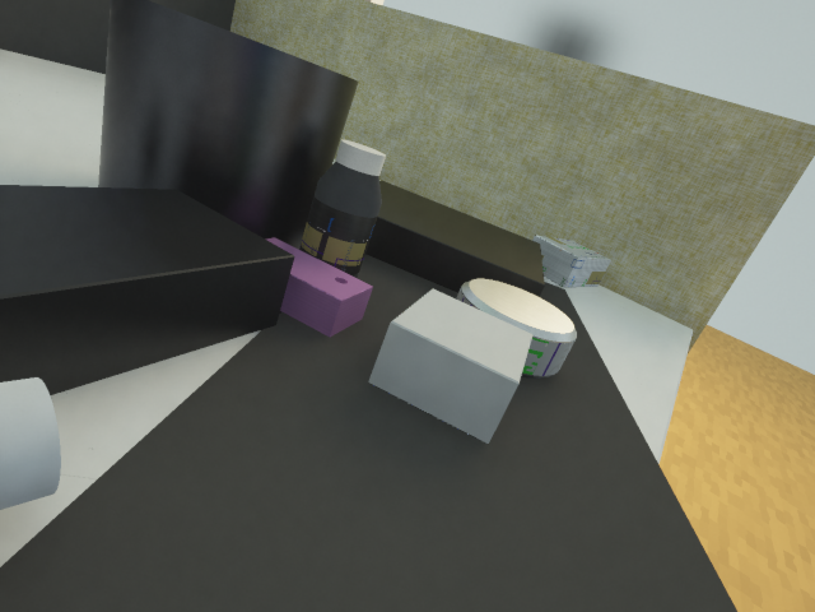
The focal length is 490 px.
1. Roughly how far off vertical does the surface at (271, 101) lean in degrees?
2 degrees
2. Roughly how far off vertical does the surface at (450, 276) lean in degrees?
0 degrees
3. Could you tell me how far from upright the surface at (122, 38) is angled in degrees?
2 degrees
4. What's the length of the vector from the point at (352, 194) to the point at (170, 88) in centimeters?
12 cm
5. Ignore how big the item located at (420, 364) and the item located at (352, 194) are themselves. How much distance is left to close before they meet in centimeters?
6 cm
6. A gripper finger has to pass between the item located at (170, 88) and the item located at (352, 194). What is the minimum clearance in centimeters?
1 cm
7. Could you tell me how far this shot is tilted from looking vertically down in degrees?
69 degrees
